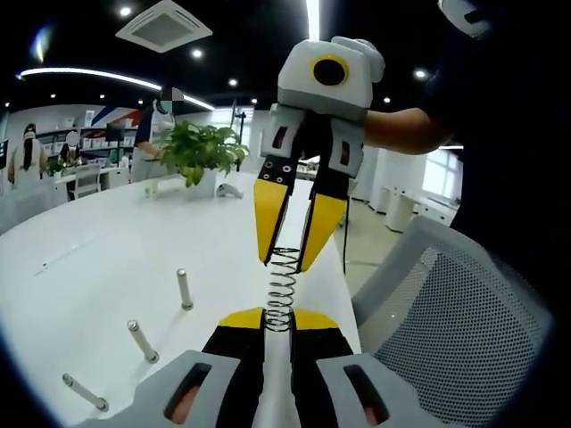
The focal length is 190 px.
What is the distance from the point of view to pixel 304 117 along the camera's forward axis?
139 mm

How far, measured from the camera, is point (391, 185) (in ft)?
12.48

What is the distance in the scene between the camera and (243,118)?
207.6 cm

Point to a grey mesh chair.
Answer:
[455, 321]

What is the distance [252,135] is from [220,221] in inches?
197.76

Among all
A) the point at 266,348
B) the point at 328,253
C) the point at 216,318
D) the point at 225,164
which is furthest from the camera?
the point at 225,164

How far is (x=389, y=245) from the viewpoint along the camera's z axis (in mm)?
2489

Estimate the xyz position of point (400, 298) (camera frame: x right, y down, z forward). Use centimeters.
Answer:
(15.8, 10.1, 20.0)

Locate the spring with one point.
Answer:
(280, 290)

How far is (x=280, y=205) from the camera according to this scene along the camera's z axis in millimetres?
109

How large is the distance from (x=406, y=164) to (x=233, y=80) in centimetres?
451.8

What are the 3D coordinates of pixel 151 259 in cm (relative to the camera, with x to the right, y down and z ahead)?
(-24.2, 6.9, 28.8)

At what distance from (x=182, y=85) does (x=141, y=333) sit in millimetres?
5480

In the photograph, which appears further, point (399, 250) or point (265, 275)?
point (265, 275)

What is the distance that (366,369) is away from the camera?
4.4cm

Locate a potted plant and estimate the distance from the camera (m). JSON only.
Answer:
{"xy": [202, 152], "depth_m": 0.633}

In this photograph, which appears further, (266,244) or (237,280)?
(237,280)

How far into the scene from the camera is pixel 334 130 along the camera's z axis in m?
0.13

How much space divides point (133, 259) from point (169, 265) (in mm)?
83

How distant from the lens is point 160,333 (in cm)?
15.7
